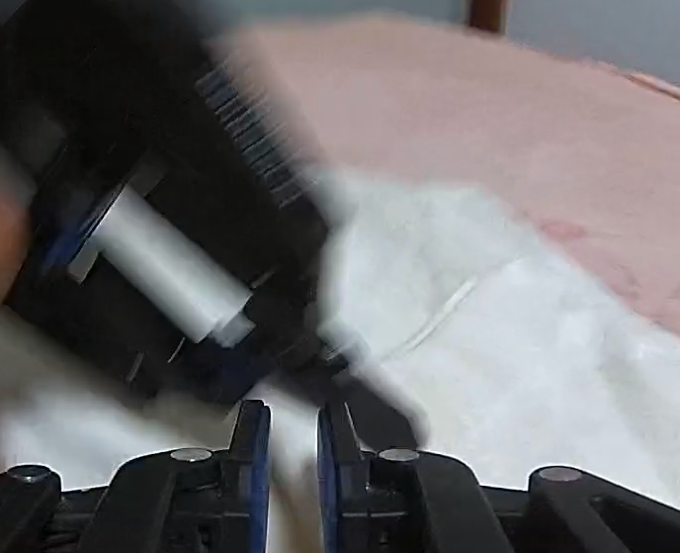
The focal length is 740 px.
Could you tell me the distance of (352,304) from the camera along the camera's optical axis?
280mm

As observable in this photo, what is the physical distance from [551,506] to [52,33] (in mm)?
121

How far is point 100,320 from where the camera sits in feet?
0.53

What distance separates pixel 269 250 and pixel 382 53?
21.47 inches

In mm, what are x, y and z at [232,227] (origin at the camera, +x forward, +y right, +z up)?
(144, -21, 10)

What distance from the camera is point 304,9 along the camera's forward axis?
1.31 meters

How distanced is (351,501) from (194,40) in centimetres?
8.6

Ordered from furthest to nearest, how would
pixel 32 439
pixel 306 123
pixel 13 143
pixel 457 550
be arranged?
pixel 306 123, pixel 32 439, pixel 13 143, pixel 457 550

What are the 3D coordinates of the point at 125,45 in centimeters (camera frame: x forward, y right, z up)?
(12.9, -4.0, 4.4)

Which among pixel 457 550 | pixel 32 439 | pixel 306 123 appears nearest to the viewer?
pixel 457 550

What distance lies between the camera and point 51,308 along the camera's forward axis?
0.519 ft

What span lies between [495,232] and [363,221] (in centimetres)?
6.1

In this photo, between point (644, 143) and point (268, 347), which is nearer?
point (268, 347)

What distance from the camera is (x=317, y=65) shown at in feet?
1.92

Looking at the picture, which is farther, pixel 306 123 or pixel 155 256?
pixel 306 123

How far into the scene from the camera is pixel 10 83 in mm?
137

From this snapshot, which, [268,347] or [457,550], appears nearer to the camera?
[457,550]

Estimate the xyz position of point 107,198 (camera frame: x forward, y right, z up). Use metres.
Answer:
(0.150, -0.050, 0.017)

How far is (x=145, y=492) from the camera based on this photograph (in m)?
0.08

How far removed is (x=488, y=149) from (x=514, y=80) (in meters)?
0.19

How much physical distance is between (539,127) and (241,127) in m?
0.42

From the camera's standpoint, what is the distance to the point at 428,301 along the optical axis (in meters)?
0.28

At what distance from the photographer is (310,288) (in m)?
0.14
